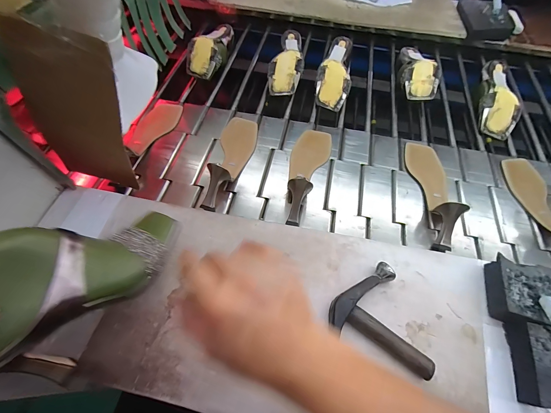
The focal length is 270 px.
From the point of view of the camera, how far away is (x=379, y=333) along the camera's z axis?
0.329 metres

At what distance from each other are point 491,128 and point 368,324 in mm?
566

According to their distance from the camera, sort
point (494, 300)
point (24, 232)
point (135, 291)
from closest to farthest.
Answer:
point (24, 232), point (135, 291), point (494, 300)

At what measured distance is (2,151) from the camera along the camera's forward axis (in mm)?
334

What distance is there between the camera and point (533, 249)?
0.489 meters

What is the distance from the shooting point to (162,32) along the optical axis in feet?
2.018

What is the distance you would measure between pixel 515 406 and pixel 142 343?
0.450 metres

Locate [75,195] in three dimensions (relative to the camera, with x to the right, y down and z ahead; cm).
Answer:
(-32.7, -1.8, 44.0)

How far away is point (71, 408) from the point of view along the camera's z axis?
0.898 meters

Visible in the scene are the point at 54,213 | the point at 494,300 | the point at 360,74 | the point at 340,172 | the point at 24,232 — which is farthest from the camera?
the point at 360,74

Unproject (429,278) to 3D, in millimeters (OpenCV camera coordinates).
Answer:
(221, 103, 387)

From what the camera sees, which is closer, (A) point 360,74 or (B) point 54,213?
(B) point 54,213

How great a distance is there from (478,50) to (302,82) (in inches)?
21.00

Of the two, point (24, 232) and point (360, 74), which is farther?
point (360, 74)

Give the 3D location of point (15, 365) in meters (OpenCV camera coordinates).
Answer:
(-0.223, 0.137, 0.231)

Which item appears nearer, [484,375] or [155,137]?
[484,375]

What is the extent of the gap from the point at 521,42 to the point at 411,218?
706 millimetres

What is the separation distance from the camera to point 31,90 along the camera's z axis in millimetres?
346

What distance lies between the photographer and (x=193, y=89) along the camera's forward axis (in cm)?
65.5

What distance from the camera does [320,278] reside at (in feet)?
1.247

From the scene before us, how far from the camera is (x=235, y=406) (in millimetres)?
308

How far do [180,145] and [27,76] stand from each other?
0.263 meters

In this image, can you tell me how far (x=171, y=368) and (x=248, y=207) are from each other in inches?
10.79
